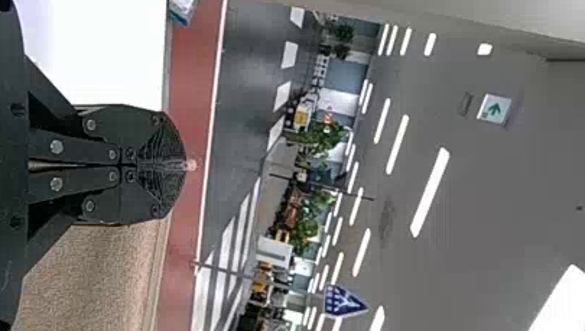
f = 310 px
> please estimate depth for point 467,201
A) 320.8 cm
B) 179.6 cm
A
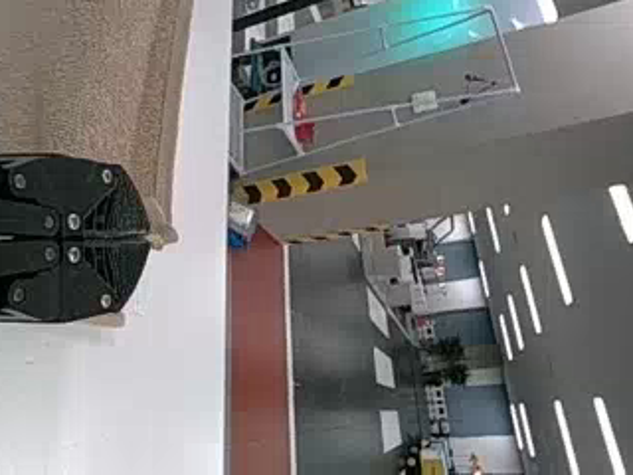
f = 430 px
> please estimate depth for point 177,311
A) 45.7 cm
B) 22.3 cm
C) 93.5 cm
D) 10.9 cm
A
